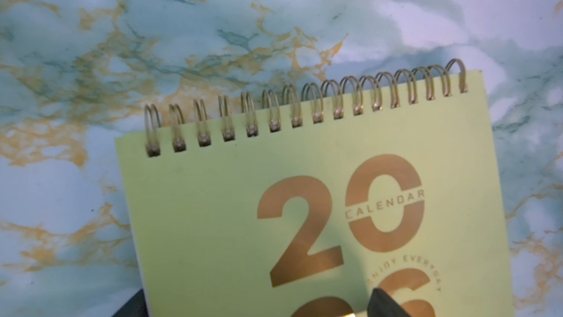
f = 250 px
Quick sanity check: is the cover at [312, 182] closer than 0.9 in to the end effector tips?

no

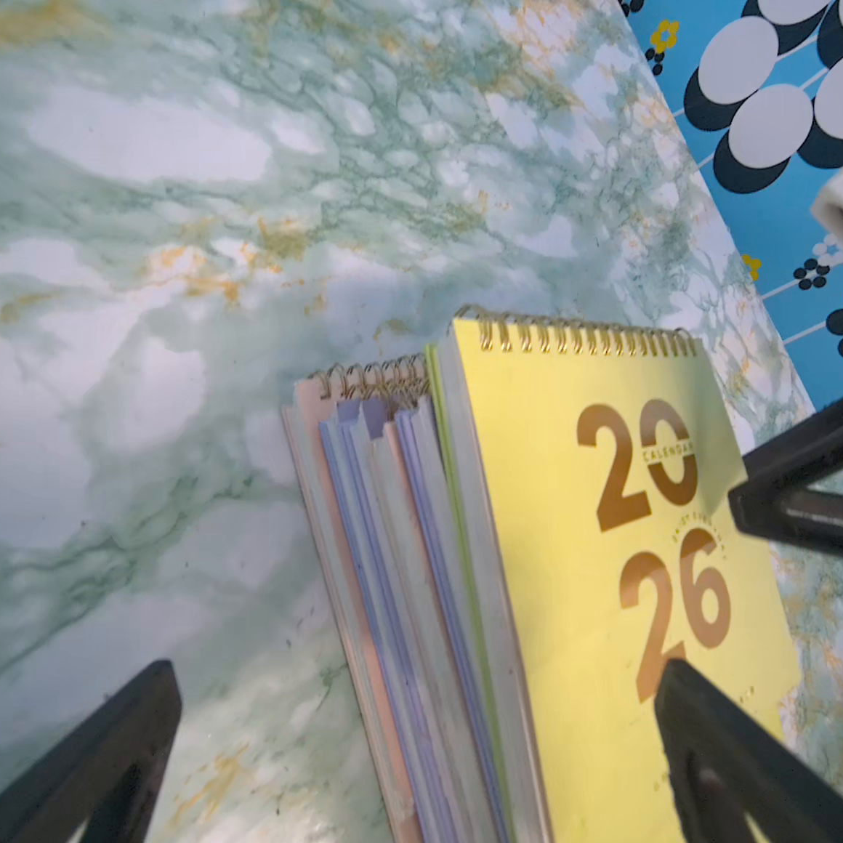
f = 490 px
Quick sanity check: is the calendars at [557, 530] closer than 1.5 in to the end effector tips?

no

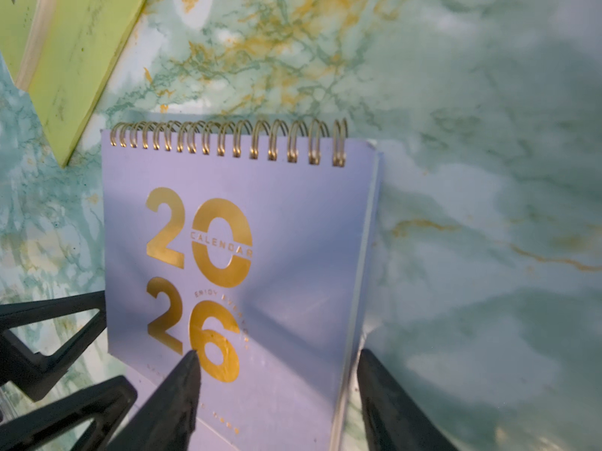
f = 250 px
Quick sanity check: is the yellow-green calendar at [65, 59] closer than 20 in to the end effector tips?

yes

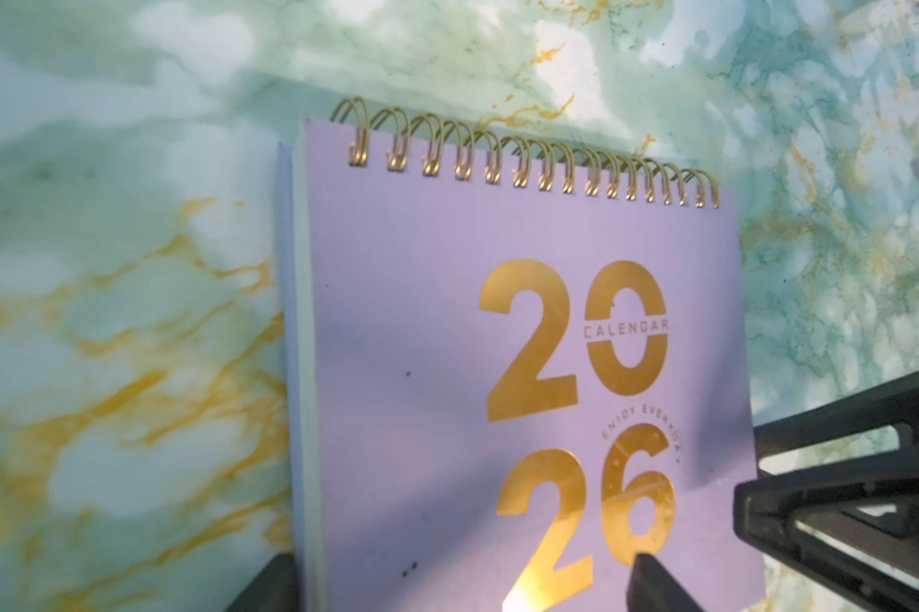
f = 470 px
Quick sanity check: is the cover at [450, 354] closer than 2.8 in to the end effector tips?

yes

